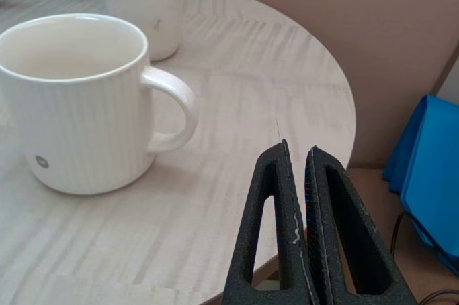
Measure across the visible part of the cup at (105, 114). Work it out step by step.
Physical size ≈ 11.2 cm
Opposite edges: (70, 14), (129, 183)
Size in pixels = √((129 − 70)² + (183 − 14)²) = 179 px
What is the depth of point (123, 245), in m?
0.246
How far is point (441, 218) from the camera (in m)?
0.567
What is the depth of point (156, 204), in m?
0.268
